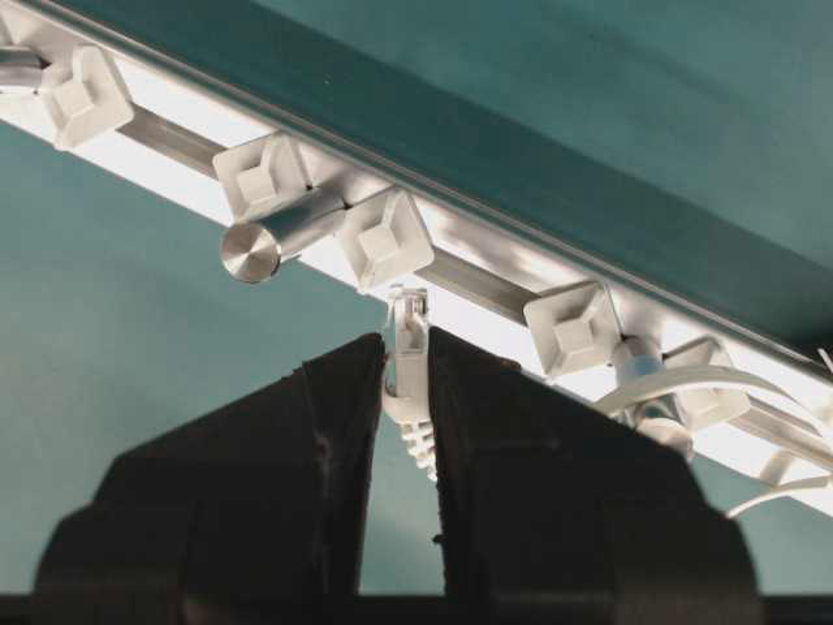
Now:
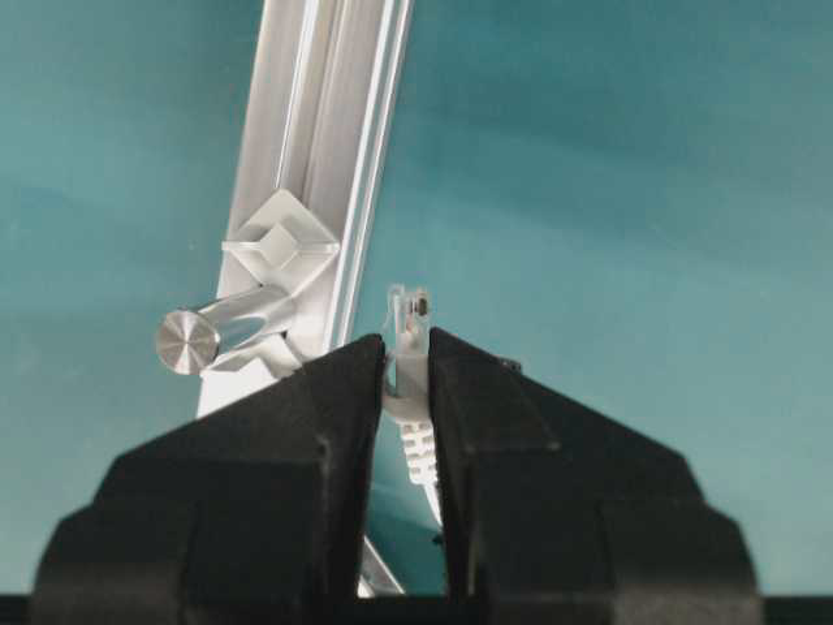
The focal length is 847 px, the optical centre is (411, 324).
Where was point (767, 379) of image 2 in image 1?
out of view
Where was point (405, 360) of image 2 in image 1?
moved
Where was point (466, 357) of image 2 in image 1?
on the gripper
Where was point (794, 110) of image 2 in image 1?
out of view
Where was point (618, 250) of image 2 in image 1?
out of view
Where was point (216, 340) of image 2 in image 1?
moved
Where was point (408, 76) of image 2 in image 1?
out of view
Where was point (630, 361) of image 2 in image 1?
out of view
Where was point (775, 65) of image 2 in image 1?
out of view
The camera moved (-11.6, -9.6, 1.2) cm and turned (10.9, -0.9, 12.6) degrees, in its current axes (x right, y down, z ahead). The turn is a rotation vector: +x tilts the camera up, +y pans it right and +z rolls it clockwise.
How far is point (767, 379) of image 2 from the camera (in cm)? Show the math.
In image 1: out of view, so can't triangulate
Estimated depth ≈ 21.4 cm
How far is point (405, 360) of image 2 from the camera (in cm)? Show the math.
In image 1: it moved, so can't triangulate
Estimated depth ≈ 15.3 cm
